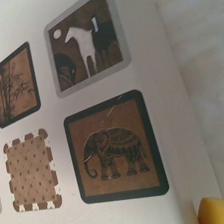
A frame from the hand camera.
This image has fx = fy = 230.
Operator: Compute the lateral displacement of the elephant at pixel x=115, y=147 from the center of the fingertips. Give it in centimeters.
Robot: 1.5 centimeters right.
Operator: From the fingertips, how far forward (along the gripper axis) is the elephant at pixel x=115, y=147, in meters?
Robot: Around 0.016 meters.
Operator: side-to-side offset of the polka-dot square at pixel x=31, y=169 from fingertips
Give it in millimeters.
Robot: 27 millimeters left.
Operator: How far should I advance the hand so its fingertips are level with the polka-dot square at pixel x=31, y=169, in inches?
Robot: Around 1.5 inches.
